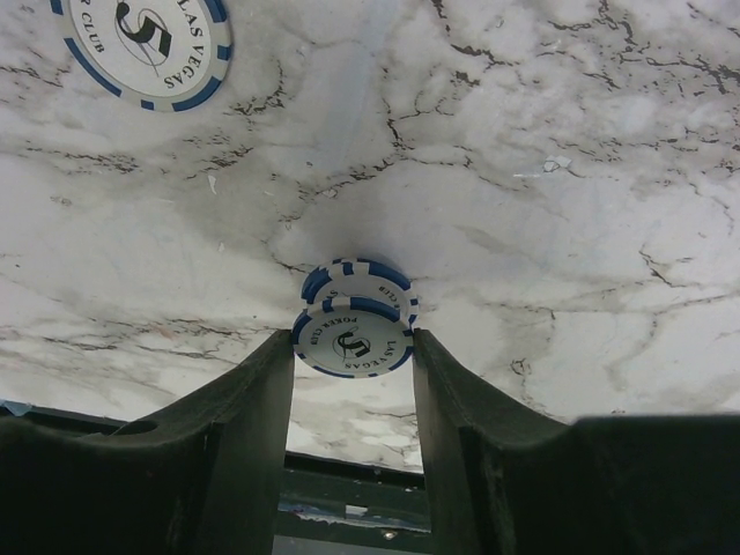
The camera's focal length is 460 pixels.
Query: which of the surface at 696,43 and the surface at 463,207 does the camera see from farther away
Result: the surface at 463,207
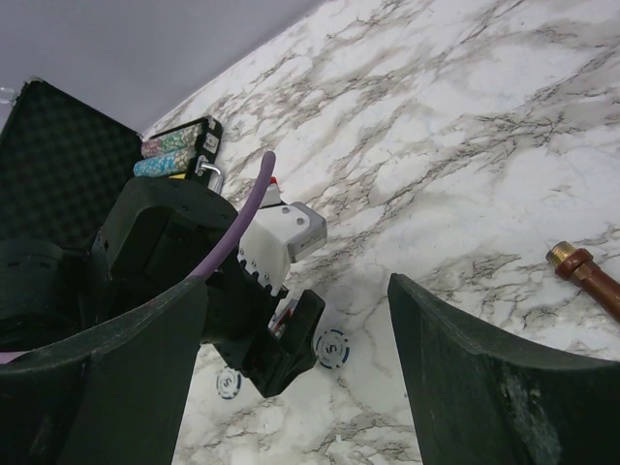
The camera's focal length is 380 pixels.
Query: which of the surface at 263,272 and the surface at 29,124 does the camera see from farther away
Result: the surface at 29,124
